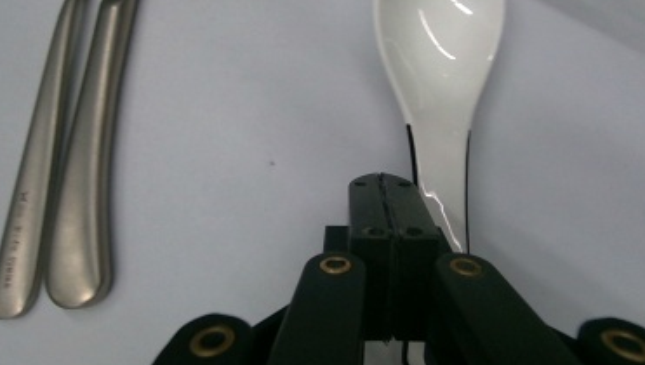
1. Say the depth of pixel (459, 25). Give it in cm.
10.6 centimeters
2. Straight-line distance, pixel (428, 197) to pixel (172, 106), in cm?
9.3 centimeters
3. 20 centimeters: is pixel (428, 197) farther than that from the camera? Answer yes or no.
no
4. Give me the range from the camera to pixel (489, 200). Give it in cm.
11.0 centimeters
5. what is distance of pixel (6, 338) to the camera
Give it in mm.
116 millimeters
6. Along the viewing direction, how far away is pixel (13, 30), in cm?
15.1 centimeters
